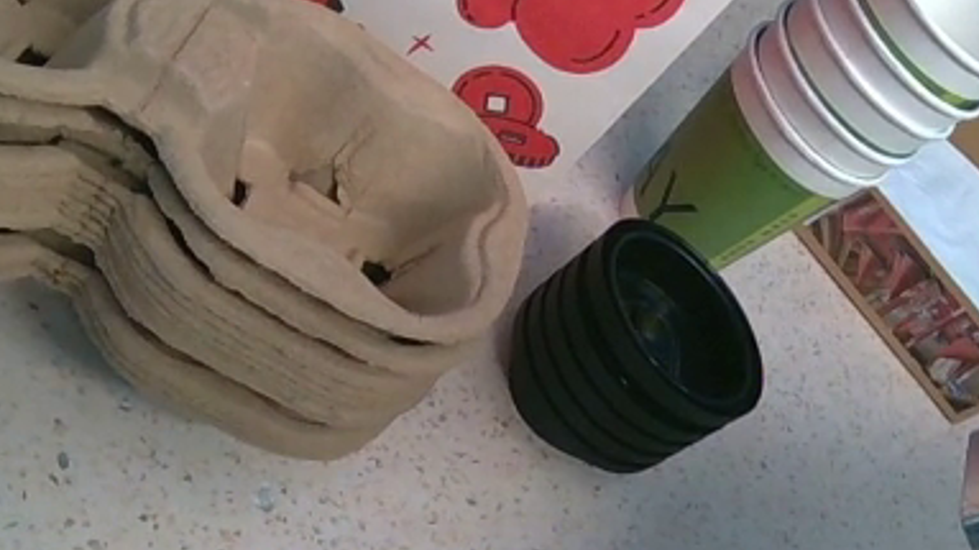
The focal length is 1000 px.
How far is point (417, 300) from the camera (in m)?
0.289
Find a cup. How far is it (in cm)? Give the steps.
Location: (734, 177)
Opposite edges: (683, 123), (789, 226)
Size in the image = sqrt((789 - 683)**2 + (226 - 123)**2) = 148 px
True size ~ 6.9 cm
Depth = focal length * true size / size in the image = 1000 * 6.9 / 148 = 46.6 cm
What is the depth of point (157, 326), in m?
0.260
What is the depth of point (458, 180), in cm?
31.6
